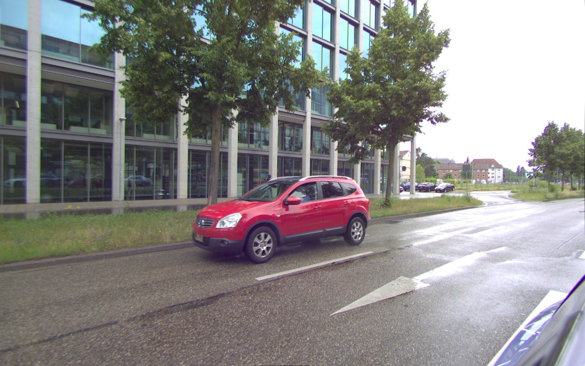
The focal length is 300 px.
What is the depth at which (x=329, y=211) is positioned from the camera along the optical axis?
6672 mm

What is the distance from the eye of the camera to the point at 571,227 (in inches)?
397

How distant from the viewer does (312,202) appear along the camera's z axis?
6406 millimetres

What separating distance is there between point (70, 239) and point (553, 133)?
54848 millimetres

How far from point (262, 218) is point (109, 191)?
1848cm

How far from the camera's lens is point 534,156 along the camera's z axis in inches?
1692

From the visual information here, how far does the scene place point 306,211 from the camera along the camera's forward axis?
6.26 m

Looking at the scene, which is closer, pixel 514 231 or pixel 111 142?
pixel 514 231

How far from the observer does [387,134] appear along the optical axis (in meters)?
16.6

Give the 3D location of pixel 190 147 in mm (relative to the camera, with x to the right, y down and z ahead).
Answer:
(-7096, -2258, 21908)

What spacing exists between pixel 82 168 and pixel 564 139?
54.1 metres

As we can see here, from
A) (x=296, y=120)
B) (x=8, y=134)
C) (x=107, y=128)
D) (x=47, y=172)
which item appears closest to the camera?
(x=8, y=134)

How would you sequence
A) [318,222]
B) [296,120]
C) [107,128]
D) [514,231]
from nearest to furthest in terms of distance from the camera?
[318,222] < [514,231] < [107,128] < [296,120]

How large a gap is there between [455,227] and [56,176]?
20102 millimetres

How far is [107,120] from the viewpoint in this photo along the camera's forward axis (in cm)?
1997

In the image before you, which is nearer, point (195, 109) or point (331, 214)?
point (331, 214)

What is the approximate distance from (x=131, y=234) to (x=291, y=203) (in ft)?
12.5

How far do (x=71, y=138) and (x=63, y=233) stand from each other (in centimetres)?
1235

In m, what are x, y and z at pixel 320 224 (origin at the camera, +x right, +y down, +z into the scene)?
(0.69, 0.93, 6.49)

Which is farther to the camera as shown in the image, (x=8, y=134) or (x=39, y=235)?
(x=8, y=134)

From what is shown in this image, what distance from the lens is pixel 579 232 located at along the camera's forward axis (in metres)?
9.26

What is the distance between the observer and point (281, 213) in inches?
230

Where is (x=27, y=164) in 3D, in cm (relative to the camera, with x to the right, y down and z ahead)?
(-1275, -69, 1478)
